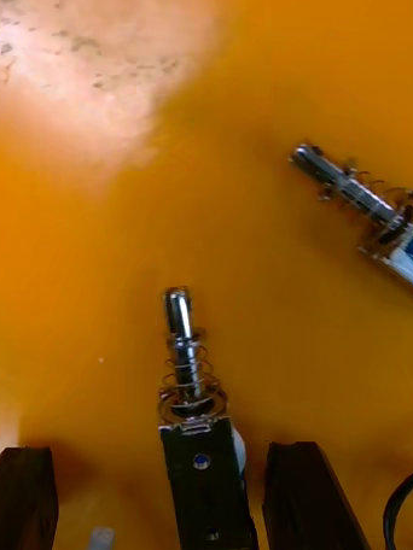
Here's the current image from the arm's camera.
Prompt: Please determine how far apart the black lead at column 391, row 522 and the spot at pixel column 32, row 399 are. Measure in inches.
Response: 3.2

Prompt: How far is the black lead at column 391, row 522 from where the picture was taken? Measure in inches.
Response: 4.2

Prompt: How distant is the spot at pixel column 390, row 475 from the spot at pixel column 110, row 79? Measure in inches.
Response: 4.0

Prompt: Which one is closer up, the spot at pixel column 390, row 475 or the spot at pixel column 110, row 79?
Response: spot at pixel column 110, row 79

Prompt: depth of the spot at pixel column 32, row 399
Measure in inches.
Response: 4.0

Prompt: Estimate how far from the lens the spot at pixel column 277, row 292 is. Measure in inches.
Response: 3.9

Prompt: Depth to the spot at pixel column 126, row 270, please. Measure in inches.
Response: 3.8

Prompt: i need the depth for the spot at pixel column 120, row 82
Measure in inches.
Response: 3.4

